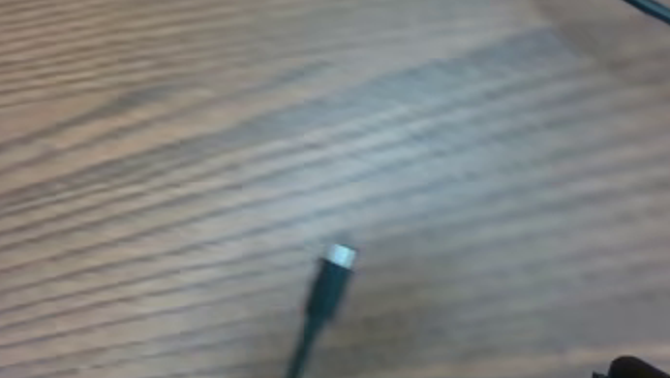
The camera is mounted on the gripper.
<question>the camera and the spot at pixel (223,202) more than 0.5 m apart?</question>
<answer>No.</answer>
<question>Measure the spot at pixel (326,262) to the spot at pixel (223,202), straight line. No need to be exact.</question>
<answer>I'd say 0.05 m.</answer>
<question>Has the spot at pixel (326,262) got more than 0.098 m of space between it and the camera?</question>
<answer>Yes.</answer>
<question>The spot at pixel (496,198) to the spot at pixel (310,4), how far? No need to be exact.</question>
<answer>~0.10 m</answer>
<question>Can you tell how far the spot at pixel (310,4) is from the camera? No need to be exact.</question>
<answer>It's about 0.25 m away.</answer>
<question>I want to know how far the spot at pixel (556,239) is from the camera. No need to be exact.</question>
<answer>0.23 m, roughly.</answer>
